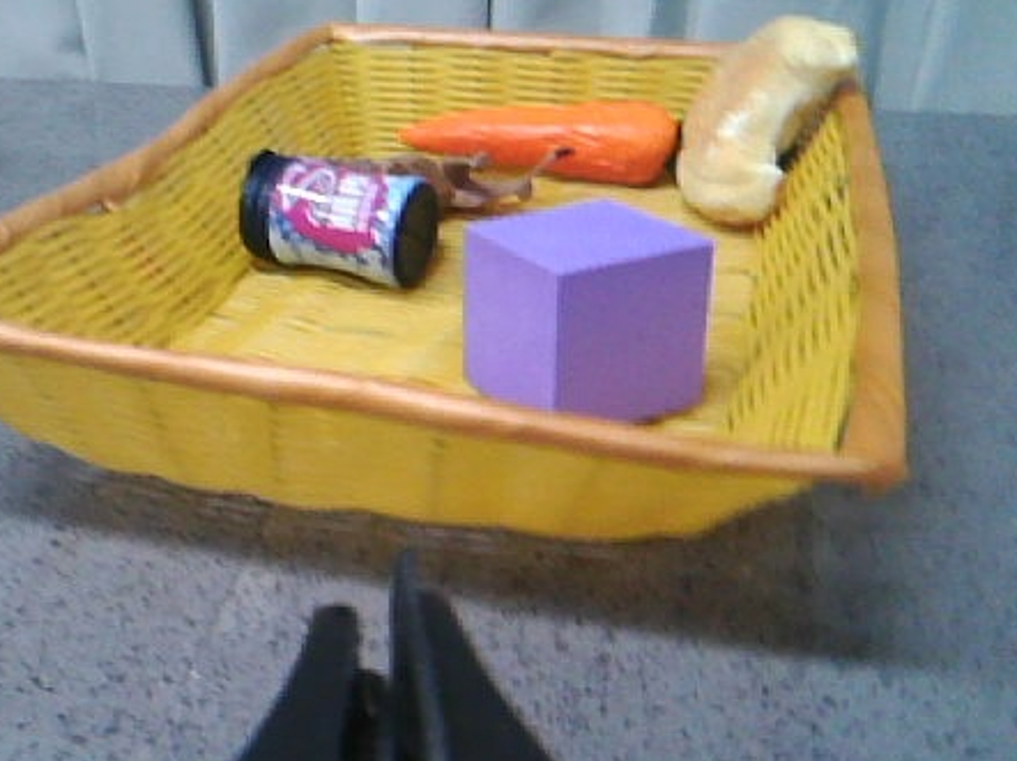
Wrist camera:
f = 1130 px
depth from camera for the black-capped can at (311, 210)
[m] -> about 0.480 m
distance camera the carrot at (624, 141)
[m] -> about 0.566 m
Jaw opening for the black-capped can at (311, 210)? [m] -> about 0.045 m
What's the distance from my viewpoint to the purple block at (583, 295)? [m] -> about 0.351 m
